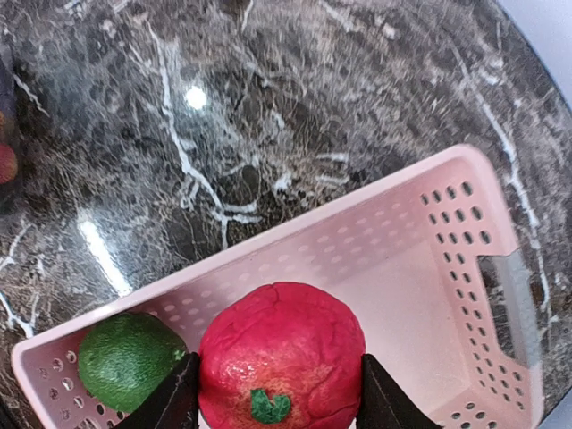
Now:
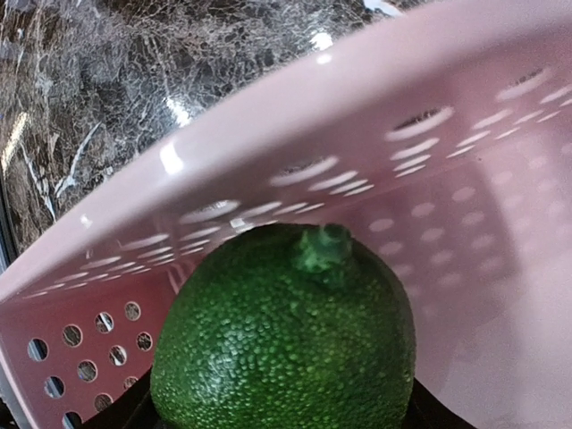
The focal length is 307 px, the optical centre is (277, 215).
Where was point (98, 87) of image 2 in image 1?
[28, 197]
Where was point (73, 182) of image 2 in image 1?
[12, 261]
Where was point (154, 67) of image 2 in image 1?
[68, 193]
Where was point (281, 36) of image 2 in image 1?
[139, 186]
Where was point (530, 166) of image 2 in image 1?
[262, 252]
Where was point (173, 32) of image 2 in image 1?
[79, 171]
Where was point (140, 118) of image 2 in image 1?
[61, 225]
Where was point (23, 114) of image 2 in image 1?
out of view
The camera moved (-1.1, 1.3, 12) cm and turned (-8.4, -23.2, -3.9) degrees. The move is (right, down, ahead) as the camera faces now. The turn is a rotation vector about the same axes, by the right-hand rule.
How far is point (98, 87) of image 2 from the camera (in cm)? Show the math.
Match in image 1: (28, 197)
Lens distortion: too large to triangulate
Estimated depth ≈ 15.2 cm
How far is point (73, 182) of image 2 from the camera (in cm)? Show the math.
Match in image 1: (12, 261)
Lens distortion: too large to triangulate
Estimated depth ≈ 16.7 cm
